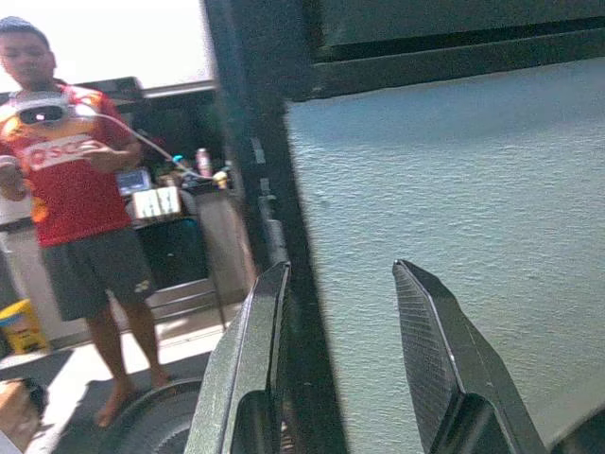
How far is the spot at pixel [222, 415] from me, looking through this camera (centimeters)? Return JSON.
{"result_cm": 6}
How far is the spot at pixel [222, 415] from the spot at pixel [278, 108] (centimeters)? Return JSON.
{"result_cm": 21}
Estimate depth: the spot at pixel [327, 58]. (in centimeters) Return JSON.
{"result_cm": 25}
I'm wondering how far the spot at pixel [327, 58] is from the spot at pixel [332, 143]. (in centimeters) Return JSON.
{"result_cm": 5}
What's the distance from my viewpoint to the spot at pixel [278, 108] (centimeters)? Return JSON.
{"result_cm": 25}
